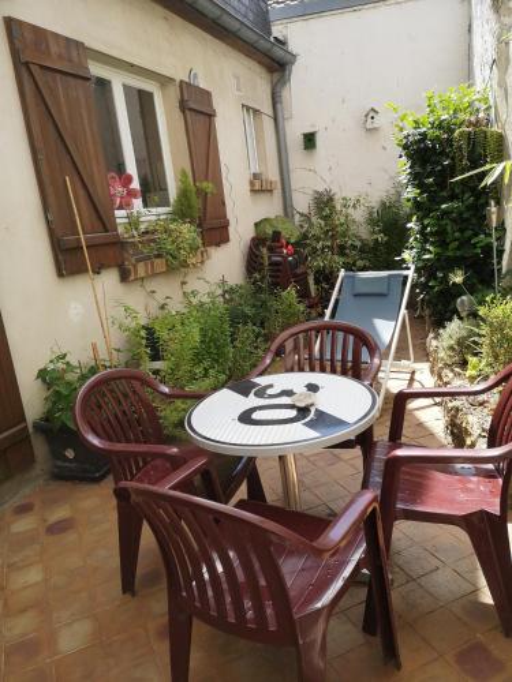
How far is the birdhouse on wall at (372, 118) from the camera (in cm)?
693.0
